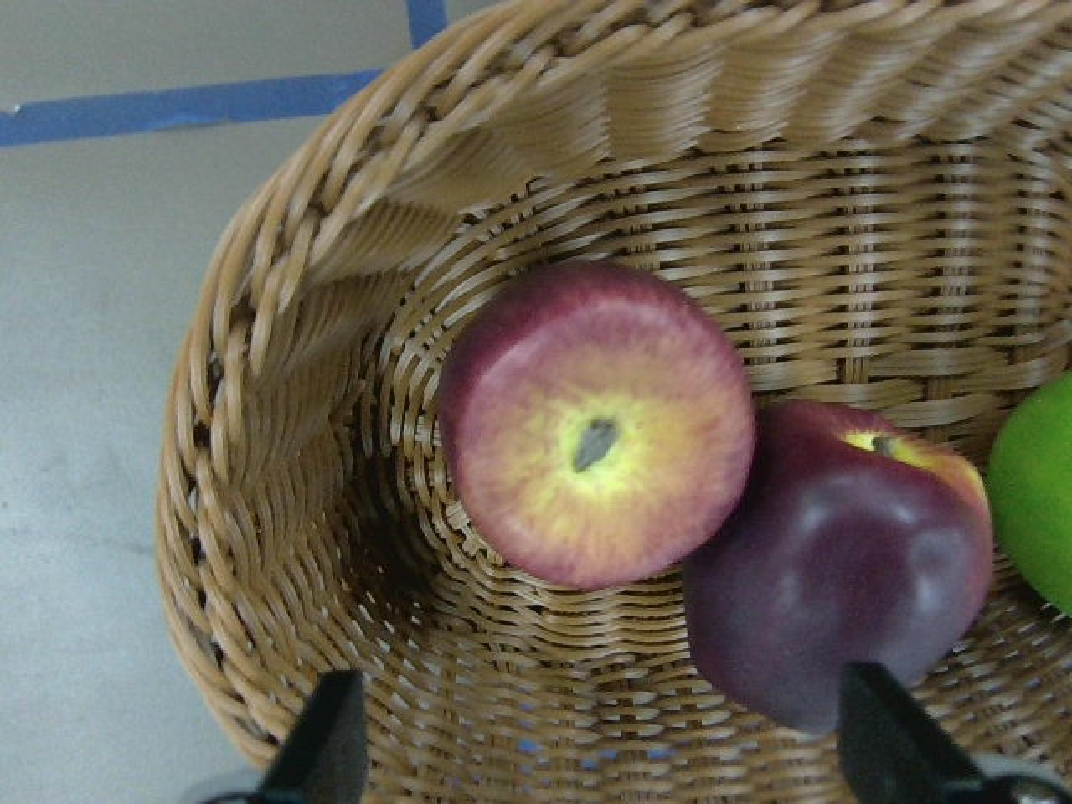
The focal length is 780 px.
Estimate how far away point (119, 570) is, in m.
0.24
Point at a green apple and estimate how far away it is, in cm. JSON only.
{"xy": [1029, 469], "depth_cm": 22.7}
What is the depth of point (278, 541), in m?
0.20
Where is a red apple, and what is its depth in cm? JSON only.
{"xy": [597, 417], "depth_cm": 17.4}
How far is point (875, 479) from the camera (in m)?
0.19
